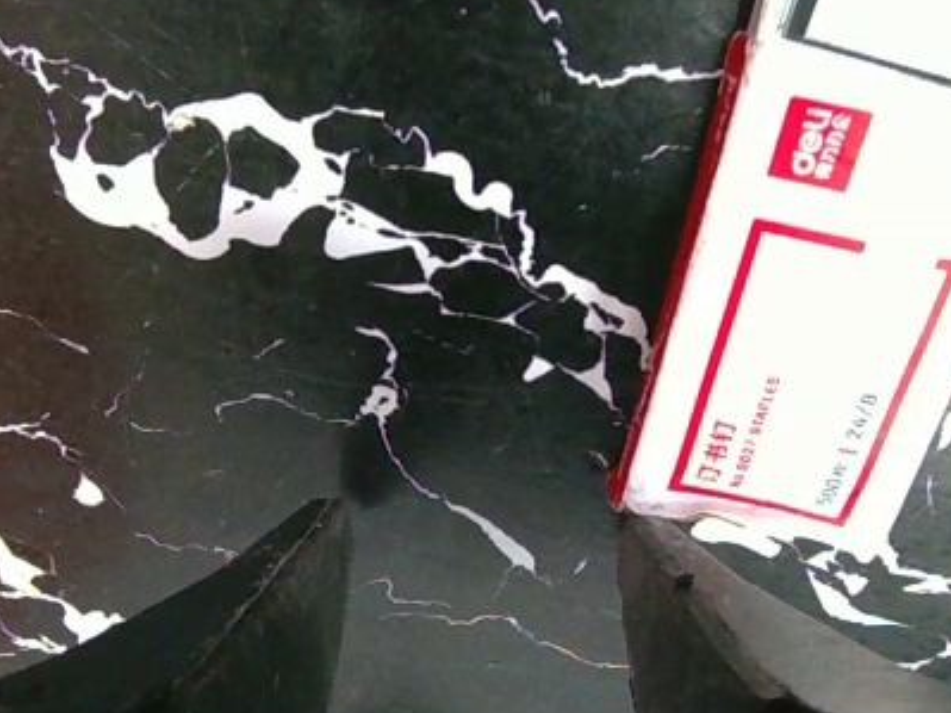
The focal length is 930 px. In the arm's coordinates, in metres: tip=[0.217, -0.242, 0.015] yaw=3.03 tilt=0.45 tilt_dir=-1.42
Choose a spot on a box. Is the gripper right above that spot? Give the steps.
Box: at (899, 84)
Spot straight below the gripper: (484, 505)
Gap right in the image ≈ 0.050 m
Gap up in the image ≈ 0.069 m
Image right, in the arm's axes = (cos(yaw), sin(yaw)) = (cos(3.03), sin(3.03)) = (-0.994, 0.111)
Image up, in the arm's axes = (-sin(yaw), cos(yaw)) = (-0.111, -0.994)
Move = gap right × image right + gap up × image up = 0.050 × (-0.994, 0.111) + 0.069 × (-0.111, -0.994) = (-0.057, -0.063) m
Goal = tip + move = (0.217, -0.242) + (-0.057, -0.063) = (0.160, -0.305) m
Length of the move = √((-0.057)² + (-0.063)²) = 0.085 m
Lined up (within 0.02 m)? 0.085 ≥ 0.02, so no
